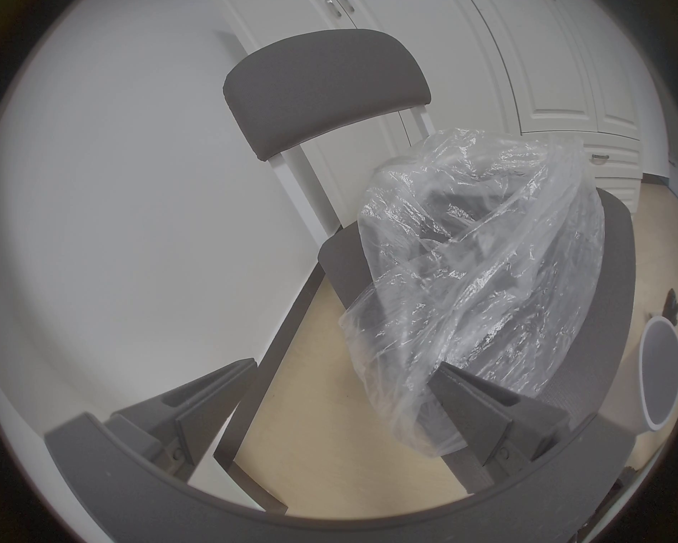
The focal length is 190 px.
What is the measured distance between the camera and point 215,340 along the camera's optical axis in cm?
51.3

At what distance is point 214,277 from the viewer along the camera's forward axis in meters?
0.546

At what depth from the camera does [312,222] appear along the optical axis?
32.1cm

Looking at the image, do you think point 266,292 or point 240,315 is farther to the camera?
point 266,292

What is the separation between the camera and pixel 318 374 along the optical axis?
0.606 m

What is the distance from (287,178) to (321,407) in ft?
2.056

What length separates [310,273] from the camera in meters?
0.967

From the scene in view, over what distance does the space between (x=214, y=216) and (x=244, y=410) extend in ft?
2.298

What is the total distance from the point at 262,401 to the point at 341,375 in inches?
13.55

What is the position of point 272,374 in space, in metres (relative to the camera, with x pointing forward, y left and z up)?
(0.667, 0.268, -0.418)

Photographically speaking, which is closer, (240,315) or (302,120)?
(302,120)

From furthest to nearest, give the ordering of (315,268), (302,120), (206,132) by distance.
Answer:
(315,268), (206,132), (302,120)

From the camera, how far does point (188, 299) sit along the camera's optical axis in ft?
1.510

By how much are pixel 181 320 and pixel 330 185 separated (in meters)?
0.740

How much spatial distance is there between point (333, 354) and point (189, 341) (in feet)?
1.591

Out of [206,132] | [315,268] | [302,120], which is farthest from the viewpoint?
[315,268]

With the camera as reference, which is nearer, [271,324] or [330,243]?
[330,243]

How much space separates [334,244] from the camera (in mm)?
304

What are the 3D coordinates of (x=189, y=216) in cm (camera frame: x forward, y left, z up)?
(48.4, 48.1, 17.6)

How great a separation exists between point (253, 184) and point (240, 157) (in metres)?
0.136

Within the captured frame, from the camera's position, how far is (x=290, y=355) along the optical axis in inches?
28.58

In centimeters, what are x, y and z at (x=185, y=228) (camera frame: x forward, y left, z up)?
(47.2, 48.2, 13.6)

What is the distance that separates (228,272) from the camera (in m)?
0.591
